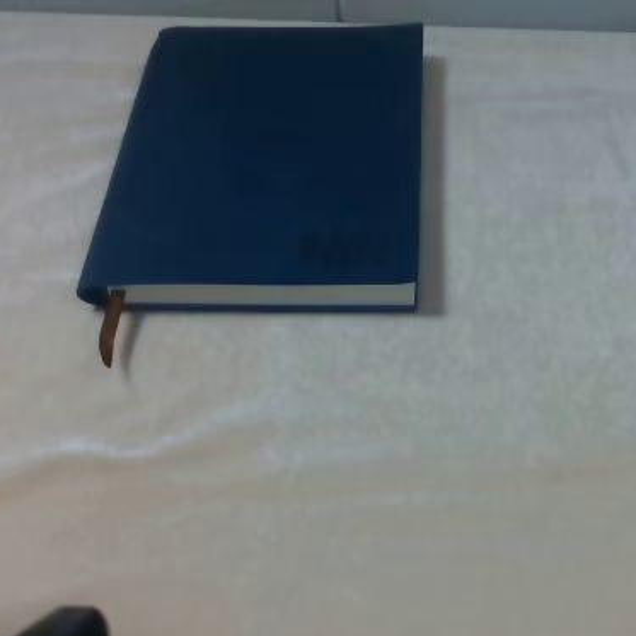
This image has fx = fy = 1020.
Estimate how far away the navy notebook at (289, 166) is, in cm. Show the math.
Real size ≈ 15.5 cm
Edge pixels: (116, 164), (420, 169)
Apparent size = sqrt((420 - 116)^2 + (169 - 164)^2) = 304 px
Depth = focal length * real size / apparent size = 1020 * 15.5 / 304 = 52.0 cm
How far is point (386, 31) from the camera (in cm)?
60.5
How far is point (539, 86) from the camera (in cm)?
61.0
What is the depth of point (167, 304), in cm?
48.4
